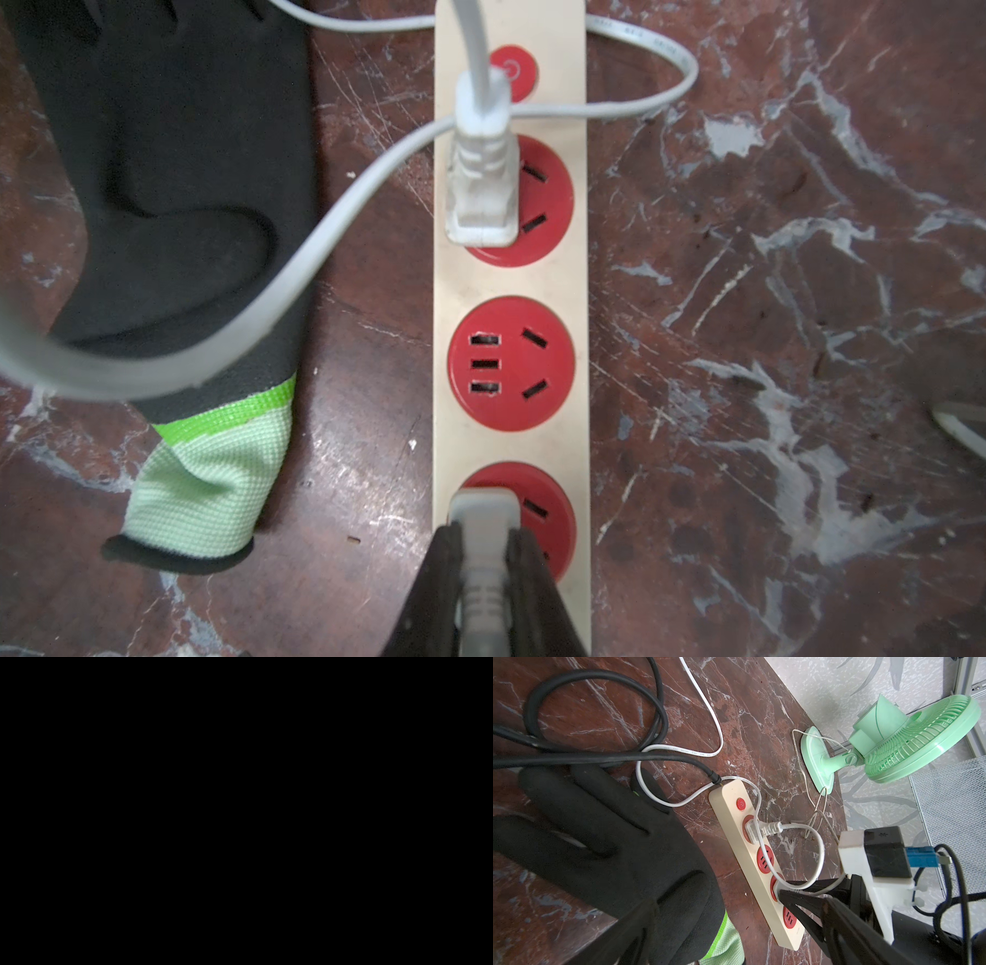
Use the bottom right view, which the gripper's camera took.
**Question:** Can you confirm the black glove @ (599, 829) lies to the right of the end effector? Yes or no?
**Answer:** No

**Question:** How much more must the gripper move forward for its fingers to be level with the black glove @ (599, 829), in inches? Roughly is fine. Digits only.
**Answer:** 2

